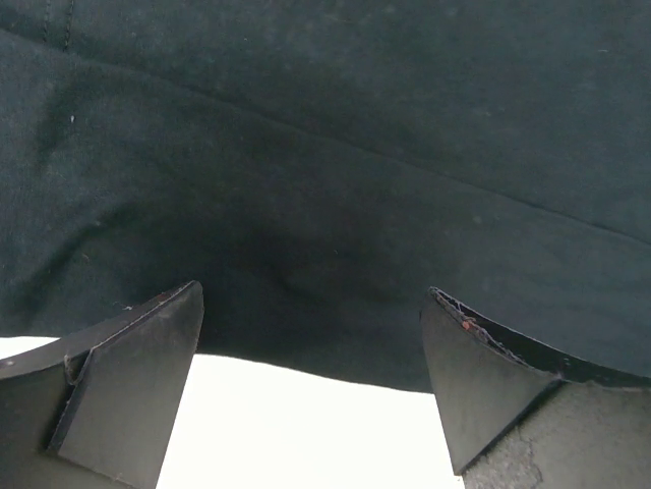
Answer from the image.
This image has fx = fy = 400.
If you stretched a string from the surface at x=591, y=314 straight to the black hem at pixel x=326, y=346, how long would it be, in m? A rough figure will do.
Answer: 0.14 m.
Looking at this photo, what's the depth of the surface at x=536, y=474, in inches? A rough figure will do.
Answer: 3 in.
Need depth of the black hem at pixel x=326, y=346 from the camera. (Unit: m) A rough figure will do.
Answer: 0.18 m.
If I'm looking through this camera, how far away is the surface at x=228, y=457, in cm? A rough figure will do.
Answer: 20 cm.
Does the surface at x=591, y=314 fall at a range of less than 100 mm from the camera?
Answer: Nope.
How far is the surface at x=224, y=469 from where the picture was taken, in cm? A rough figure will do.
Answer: 20 cm.
